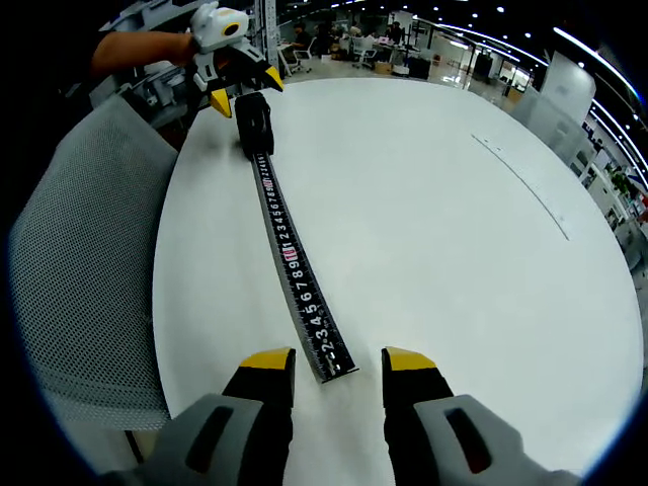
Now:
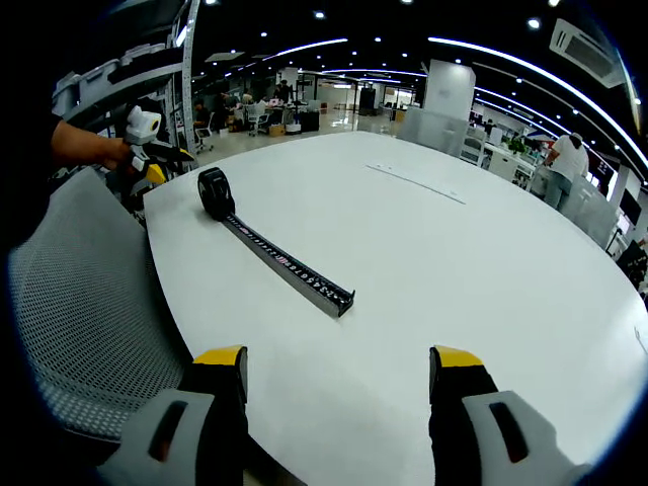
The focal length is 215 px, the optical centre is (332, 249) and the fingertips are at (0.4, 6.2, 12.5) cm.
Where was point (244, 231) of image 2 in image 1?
[269, 184]
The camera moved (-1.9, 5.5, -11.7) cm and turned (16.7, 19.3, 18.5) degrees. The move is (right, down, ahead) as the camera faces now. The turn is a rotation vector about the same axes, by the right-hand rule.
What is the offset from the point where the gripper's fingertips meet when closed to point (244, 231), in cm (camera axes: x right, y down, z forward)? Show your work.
Match in image 1: (269, 184)
Lens distortion: small
With the camera's turn undone = (269, 184) rotated by (-16.7, -19.3, -18.5) degrees = (172, 282)
Disparity in x = 172 - 244 = -72 px
Pixels from centre = 172 - 332 = -160 px
Depth = (focal length · move right - pixels from centre · move ahead) / disparity = (215 · (-1.9) - (-160) · (-11.7)) / (-72) = (-408.5 - 1872) / (-72) = -2280.5 / (-72) = 31.7 cm
Right of the camera ≈ -13.8 cm
Down from the camera ≈ -2.9 cm
From the fingertips = (right, down, depth) - fingertips = (-13.8, -2.9, 31.7) - (0.4, 6.2, 12.5) = (-14.2, -9.1, 19.2) cm
If I closed now, would that point be between the fingertips? no
